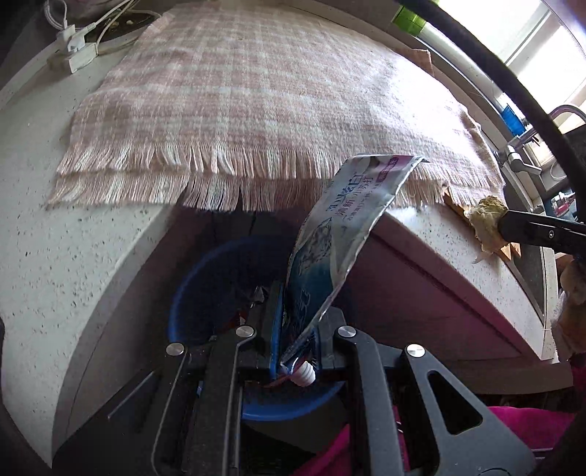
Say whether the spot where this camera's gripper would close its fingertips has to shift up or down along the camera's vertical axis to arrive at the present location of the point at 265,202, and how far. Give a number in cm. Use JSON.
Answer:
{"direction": "up", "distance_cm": 5.7}

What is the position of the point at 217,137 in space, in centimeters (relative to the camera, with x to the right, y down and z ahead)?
(-5.7, -7.1, 15.3)

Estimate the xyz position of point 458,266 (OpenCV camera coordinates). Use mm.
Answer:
(172, 36, 188)

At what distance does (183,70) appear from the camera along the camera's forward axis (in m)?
0.17

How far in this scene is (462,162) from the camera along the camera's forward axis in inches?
9.05

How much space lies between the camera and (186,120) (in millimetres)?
146

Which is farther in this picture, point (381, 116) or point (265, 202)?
point (381, 116)

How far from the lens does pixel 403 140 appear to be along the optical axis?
0.20 metres

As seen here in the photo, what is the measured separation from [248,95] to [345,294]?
10.75 inches

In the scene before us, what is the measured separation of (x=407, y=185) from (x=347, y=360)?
178 mm

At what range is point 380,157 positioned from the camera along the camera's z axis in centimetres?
11.3

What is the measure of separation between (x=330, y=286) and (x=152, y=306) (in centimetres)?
25.4

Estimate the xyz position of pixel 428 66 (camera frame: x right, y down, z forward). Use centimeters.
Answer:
(36.3, -44.6, 40.2)

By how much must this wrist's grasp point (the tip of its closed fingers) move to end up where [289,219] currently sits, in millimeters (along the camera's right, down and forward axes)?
(-6, -53, 187)

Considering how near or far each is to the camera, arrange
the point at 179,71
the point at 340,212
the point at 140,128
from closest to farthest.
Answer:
the point at 340,212, the point at 140,128, the point at 179,71

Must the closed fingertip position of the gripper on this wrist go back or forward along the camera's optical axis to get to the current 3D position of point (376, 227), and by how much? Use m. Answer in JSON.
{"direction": "forward", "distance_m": 0.066}

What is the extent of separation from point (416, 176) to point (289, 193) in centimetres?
12.5

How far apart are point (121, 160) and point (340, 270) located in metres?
0.16

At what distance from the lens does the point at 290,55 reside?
9.12 inches

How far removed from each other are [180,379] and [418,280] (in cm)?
29.8

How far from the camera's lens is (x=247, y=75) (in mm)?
187

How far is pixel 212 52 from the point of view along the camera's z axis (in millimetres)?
193

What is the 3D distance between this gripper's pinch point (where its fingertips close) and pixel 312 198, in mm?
80

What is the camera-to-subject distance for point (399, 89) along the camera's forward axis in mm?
262

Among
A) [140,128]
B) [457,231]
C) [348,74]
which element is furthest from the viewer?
[348,74]

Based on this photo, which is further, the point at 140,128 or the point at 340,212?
the point at 140,128
